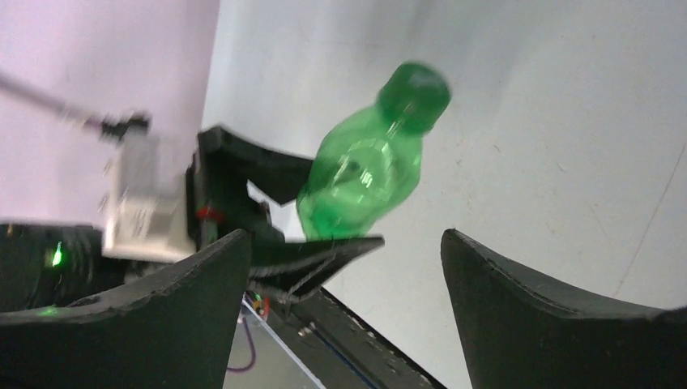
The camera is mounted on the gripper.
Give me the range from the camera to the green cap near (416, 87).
17.5 centimetres
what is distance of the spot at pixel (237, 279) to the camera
13.3 centimetres
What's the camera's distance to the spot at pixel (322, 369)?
47.2 centimetres
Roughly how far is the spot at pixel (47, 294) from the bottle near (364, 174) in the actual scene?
17.8 centimetres
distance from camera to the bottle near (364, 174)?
20.3 centimetres
